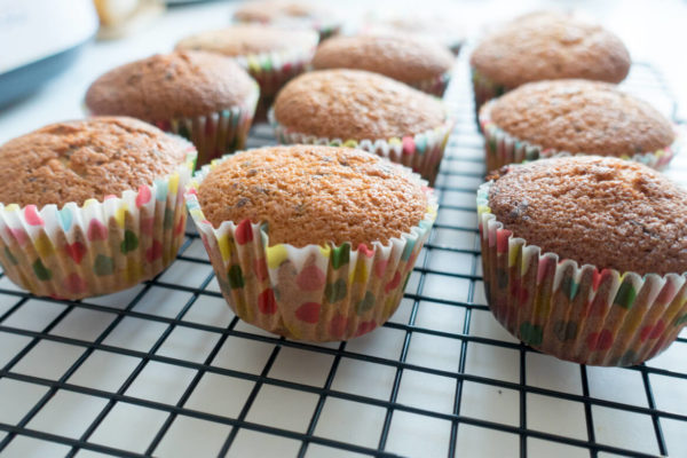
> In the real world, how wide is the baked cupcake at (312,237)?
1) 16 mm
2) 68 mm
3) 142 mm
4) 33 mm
2) 68 mm
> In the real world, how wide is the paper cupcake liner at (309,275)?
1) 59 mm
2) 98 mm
1) 59 mm
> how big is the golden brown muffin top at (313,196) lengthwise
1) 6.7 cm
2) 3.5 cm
1) 6.7 cm
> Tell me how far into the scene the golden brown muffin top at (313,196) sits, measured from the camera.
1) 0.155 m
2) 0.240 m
2) 0.240 m
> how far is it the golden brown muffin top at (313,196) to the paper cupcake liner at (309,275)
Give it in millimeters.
24 mm
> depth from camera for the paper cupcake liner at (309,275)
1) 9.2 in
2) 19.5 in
1) 9.2 in
